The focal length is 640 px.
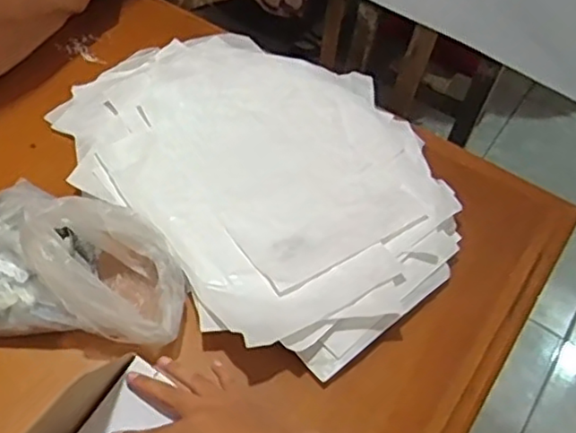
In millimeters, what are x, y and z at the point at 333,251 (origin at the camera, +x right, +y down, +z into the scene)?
(49, 40, 743)

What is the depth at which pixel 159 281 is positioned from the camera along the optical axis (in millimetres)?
680

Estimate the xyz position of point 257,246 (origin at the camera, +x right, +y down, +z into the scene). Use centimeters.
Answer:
(-3.7, 3.5, 73.5)

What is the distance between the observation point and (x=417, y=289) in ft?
2.424

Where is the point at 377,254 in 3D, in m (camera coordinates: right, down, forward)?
(0.097, 0.043, 0.738)

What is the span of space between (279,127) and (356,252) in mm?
215

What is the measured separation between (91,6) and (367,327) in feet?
2.220

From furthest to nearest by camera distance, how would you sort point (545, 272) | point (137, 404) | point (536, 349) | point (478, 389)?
point (536, 349)
point (545, 272)
point (478, 389)
point (137, 404)

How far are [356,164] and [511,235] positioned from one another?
0.206 meters

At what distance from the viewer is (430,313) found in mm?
749

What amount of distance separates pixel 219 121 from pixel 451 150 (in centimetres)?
32.3

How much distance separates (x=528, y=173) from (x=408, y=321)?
1395 mm

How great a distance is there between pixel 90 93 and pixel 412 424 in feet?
1.923

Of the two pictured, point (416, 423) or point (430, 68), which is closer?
point (416, 423)

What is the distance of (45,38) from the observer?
0.937m

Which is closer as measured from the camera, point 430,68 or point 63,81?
point 63,81

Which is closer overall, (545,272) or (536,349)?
(545,272)

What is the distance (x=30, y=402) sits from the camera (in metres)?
0.622

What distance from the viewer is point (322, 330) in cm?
68.1

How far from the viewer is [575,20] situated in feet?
4.111

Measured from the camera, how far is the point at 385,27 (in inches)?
68.73

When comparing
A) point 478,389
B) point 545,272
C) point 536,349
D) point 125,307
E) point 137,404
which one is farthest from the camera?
point 536,349

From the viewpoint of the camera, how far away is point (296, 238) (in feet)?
2.455
